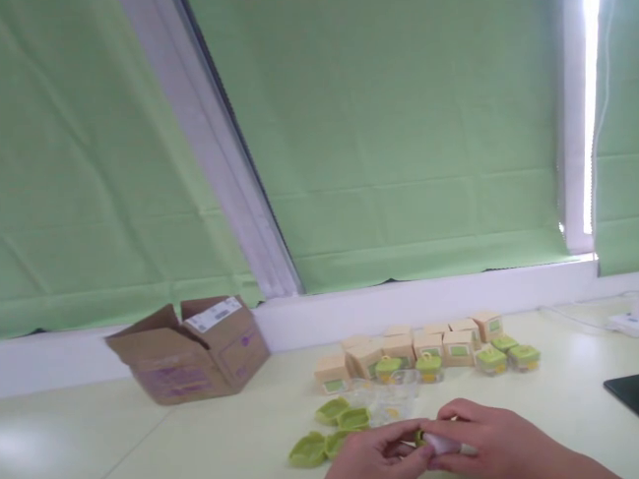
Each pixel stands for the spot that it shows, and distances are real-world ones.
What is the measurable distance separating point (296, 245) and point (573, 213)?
70.2cm

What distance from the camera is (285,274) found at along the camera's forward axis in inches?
33.09

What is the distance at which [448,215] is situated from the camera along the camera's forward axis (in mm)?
781

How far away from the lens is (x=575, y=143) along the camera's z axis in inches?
26.01

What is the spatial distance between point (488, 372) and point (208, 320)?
0.527 m

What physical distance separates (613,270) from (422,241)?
489 millimetres

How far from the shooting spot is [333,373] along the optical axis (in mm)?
544

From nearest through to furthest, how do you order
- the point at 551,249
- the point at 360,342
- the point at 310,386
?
the point at 310,386
the point at 360,342
the point at 551,249

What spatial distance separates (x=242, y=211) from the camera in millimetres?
832

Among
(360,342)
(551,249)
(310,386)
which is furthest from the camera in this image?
(551,249)

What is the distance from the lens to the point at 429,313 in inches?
28.95

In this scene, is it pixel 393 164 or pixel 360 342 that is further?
pixel 393 164

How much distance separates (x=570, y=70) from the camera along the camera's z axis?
0.645 m

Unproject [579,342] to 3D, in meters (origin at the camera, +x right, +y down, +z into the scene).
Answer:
(0.475, 0.249, 0.461)

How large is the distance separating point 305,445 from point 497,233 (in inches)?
27.79

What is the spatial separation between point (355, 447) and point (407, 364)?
30.3 centimetres

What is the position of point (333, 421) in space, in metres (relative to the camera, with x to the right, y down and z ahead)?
(0.009, 0.338, 0.424)

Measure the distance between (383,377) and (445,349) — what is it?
5.05 inches

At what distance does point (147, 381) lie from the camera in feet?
2.193

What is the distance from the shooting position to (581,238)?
26.48 inches

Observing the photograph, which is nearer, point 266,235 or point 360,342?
point 360,342

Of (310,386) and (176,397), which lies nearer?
(310,386)

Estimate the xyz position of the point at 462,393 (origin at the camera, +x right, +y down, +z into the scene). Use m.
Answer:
(0.207, 0.315, 0.421)
